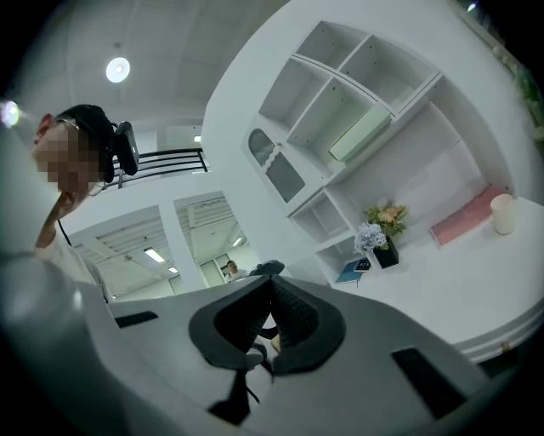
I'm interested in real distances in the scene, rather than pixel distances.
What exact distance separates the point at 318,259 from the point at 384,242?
38.8 cm

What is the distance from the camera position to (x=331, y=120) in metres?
0.612

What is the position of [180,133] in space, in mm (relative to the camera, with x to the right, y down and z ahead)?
(-2791, -2447, 2968)

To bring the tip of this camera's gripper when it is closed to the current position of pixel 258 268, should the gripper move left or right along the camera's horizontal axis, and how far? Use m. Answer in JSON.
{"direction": "left", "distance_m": 0.108}

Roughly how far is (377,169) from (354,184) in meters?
0.152

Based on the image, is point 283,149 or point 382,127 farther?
point 283,149

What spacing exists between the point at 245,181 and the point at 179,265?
1211 mm

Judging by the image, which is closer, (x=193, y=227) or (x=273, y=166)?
(x=273, y=166)

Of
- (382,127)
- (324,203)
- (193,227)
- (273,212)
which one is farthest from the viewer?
(193,227)

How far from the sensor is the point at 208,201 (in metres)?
2.002

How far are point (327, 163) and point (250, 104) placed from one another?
97.7 centimetres

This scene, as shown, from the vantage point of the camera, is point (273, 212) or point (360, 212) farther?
point (273, 212)

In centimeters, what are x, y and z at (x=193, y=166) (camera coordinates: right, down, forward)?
(-153.8, -92.9, 213.9)

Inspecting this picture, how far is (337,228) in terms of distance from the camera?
785mm

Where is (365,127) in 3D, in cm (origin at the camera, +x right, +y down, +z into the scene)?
(29.1, -27.9, 31.1)

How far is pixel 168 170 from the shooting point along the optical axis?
1861 mm

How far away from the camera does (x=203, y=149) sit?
7.092 feet

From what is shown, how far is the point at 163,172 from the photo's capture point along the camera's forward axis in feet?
5.799

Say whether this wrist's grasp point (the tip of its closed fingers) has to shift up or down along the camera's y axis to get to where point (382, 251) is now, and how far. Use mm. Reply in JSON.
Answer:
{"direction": "down", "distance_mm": 112}

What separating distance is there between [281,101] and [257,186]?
2.617ft

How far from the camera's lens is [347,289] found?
0.541m

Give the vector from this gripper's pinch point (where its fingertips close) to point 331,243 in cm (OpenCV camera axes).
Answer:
(29.8, 9.4, 51.7)

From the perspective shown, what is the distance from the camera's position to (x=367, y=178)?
0.594 m

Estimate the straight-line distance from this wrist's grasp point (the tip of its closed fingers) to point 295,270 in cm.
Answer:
125.7

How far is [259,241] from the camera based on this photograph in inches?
61.40

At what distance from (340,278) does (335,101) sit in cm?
95.2

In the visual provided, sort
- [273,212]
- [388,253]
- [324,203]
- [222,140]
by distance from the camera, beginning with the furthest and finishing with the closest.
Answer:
[222,140] > [273,212] > [324,203] > [388,253]
